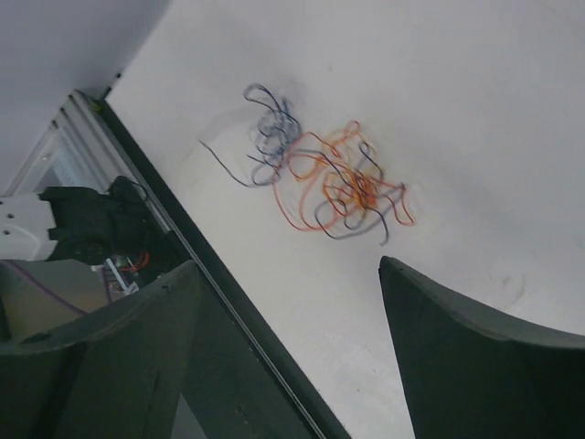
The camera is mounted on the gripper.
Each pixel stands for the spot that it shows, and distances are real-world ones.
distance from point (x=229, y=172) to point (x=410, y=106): 9 in
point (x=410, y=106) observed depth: 15 in
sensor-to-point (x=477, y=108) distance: 14 in
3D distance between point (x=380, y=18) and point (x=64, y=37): 20 in
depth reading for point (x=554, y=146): 13 in
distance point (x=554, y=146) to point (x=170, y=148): 18 in
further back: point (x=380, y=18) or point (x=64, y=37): Point (x=64, y=37)
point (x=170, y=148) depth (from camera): 21 in
